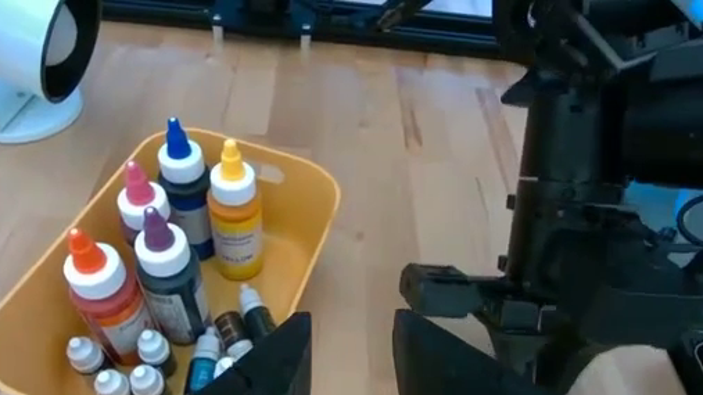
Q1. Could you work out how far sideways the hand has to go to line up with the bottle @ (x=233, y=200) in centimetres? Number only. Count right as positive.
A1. -6

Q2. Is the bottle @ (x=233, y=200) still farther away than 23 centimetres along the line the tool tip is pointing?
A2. No.

